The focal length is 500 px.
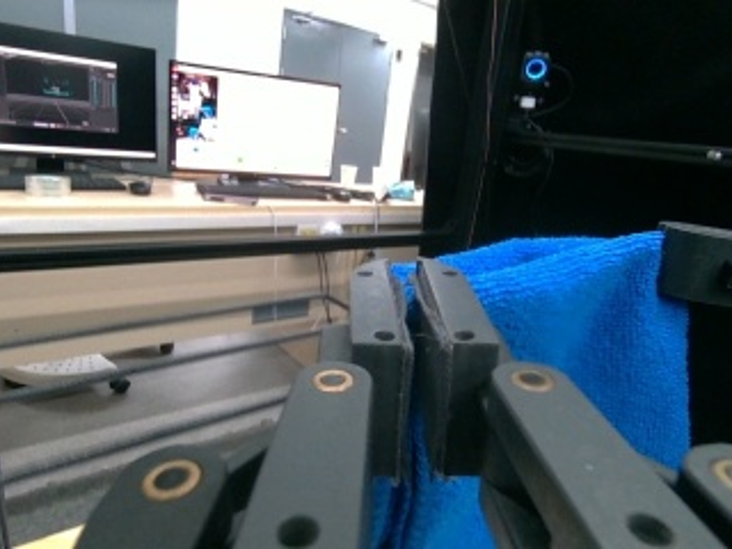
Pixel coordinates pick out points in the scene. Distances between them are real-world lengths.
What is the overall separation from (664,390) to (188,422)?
1.63 meters

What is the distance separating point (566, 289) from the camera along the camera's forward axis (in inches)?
6.12

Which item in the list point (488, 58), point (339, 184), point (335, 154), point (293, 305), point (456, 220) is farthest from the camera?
point (339, 184)

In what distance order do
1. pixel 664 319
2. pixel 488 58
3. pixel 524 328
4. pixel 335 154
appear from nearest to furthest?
pixel 524 328 < pixel 664 319 < pixel 488 58 < pixel 335 154

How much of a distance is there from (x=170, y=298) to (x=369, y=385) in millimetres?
1485

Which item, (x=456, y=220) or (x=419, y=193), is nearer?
(x=456, y=220)

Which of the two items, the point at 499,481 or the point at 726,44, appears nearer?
the point at 499,481

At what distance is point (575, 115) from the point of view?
1404 millimetres

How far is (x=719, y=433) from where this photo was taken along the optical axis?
1206mm

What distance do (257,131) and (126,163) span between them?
0.46 m

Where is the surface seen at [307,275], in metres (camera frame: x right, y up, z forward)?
(-0.200, -0.004, 1.695)

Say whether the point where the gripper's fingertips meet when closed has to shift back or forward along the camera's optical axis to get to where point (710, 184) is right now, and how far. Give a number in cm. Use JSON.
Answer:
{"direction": "forward", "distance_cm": 103.7}

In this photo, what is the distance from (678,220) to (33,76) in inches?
69.97

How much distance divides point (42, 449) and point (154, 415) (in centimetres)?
33.1

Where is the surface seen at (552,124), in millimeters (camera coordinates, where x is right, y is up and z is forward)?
(546, 440, 1468)

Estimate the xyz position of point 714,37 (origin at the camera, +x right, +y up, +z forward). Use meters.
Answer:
(0.777, 0.528, 1.119)

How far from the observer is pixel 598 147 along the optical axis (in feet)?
4.36

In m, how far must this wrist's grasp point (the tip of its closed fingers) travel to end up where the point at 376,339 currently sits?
0.03

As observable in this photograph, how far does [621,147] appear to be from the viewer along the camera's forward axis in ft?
4.20

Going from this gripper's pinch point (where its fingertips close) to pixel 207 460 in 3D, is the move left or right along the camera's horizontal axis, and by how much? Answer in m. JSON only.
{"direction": "left", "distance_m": 0.025}

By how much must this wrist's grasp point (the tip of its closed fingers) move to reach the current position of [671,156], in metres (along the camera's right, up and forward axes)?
(0.714, 0.286, 1.071)

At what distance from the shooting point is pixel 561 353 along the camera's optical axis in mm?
163

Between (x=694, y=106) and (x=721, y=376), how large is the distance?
0.64 meters

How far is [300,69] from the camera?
4619 millimetres

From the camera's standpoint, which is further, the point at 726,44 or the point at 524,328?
the point at 726,44

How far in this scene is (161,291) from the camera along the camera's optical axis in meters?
1.42

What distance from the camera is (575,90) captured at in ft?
4.57
